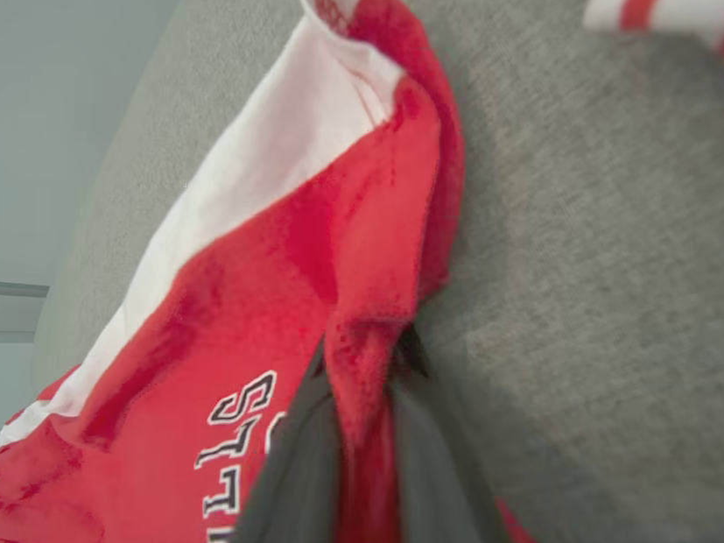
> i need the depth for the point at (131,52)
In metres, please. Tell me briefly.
Measured from the camera, the point at (131,52) is 0.590 meters away.
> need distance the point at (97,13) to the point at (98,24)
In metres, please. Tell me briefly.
The point at (98,24) lies at a distance from the point at (97,13) of about 0.016 meters.
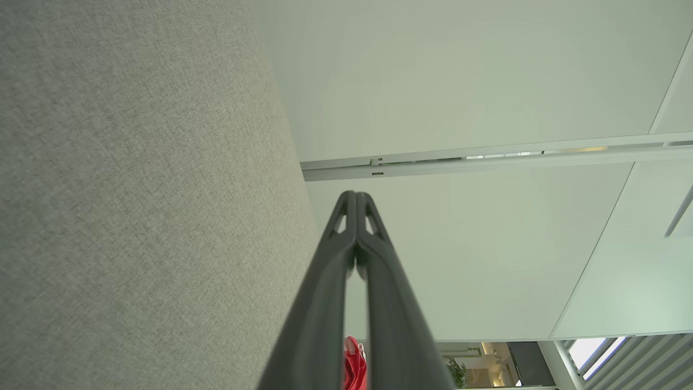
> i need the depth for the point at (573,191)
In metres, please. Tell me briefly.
Measured from the camera, the point at (573,191) is 0.735 meters away.
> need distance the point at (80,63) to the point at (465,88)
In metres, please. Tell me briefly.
The point at (465,88) lies at a distance from the point at (80,63) of about 0.651 meters.
